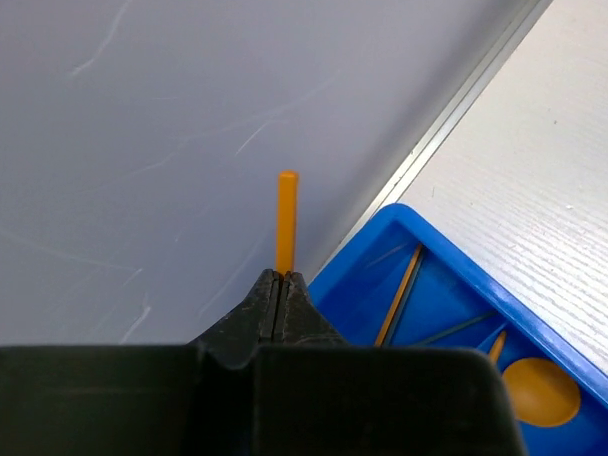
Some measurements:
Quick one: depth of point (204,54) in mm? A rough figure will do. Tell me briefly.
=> Somewhere near 171 mm.
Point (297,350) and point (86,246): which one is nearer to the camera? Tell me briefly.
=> Point (297,350) is in front.
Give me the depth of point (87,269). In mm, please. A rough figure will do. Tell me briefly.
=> About 195 mm from the camera.
